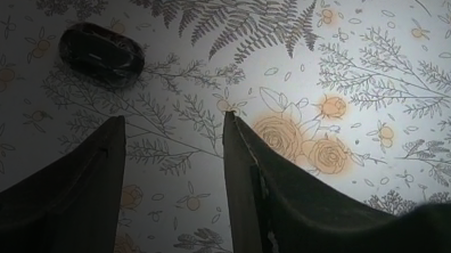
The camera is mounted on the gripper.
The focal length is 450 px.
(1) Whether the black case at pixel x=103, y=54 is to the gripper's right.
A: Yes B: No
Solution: B
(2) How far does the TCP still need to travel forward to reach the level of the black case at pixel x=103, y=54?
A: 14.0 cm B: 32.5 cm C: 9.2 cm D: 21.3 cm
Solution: A
